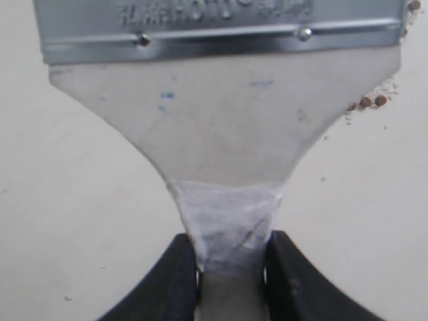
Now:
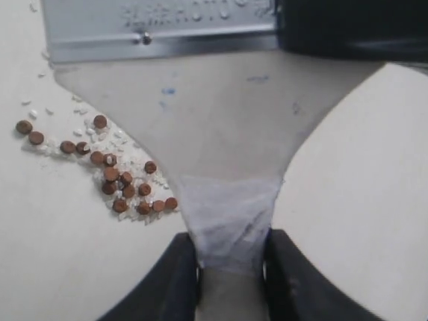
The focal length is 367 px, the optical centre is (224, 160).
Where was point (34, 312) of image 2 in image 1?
[84, 208]
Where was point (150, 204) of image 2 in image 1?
hidden
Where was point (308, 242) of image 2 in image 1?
[332, 246]
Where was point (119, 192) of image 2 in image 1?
hidden
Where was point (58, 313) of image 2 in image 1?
[100, 217]
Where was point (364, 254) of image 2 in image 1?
[388, 281]
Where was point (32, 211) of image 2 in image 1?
[107, 130]
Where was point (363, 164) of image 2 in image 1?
[414, 193]
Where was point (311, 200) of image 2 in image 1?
[347, 208]
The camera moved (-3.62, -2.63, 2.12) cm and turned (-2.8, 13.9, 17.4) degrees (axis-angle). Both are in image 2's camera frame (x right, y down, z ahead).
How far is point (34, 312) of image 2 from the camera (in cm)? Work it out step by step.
In image 1: (84, 208)
Lens distortion: small
Without the rotation = (84, 208) rotated by (2.8, -13.9, -17.4) degrees = (-6, 254)
Parallax in y = 254 − 312 = -58 px
Pixels from centre = 254 − 160 = 94 px
Depth = (focal length × move down − pixels from centre × move ahead) / parallax = (367 × (-2.63) − 94 × 2.12) / (-58) = (-965.21 − 199.28) / (-58) = -1164.49 / (-58) = 20.1 cm
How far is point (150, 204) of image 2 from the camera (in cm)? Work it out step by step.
In image 1: hidden, so can't triangulate
Depth by eye ≈ 22.6 cm
